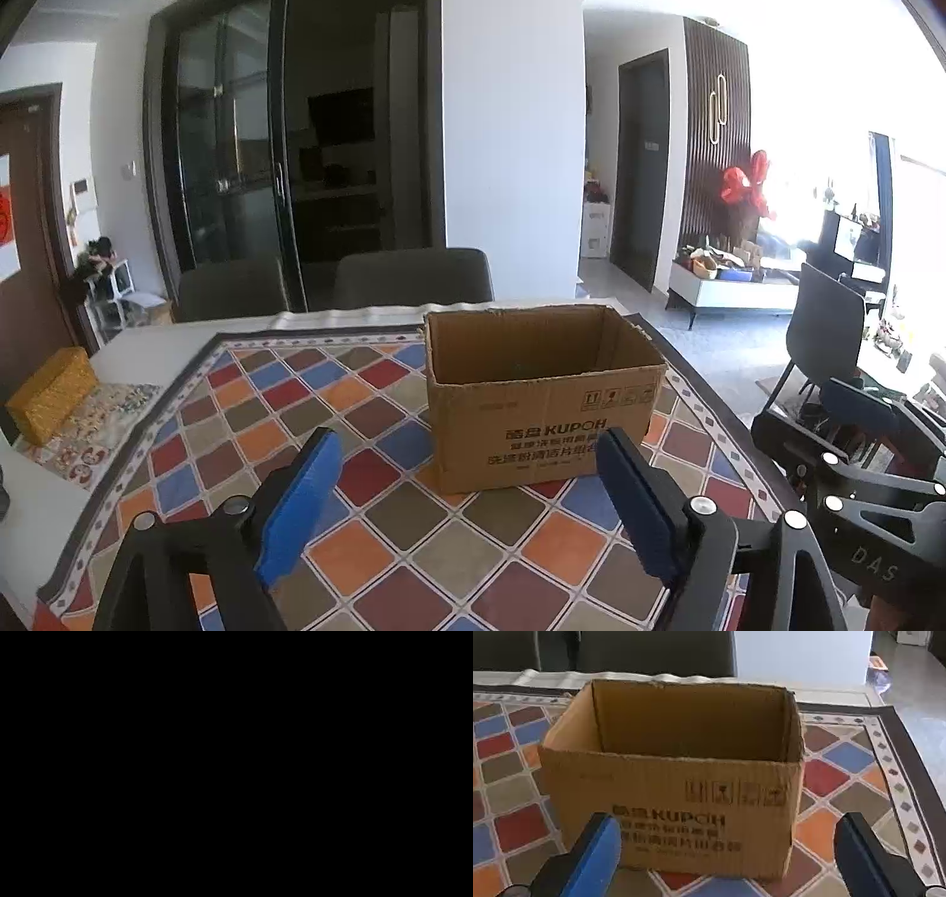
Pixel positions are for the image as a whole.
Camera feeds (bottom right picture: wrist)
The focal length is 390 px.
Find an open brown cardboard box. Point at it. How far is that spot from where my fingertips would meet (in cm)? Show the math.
Where the fingertips would meet: at (730, 819), depth ≈ 12.9 cm
Open brown cardboard box: at (678, 777), depth ≈ 30.5 cm
Forward = object depth - fingertip depth = 30.5 - 12.9 = 17.6 cm
Right of the fingertips ≈ -4.0 cm
Down from the fingertips ≈ 1.5 cm
Distance = √(forward² + right² + down²) = √(17.6² + (-4.0)² + 1.5²) = 18.1 cm
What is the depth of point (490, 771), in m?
0.508
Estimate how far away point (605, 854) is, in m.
0.107
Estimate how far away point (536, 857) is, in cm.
37.8
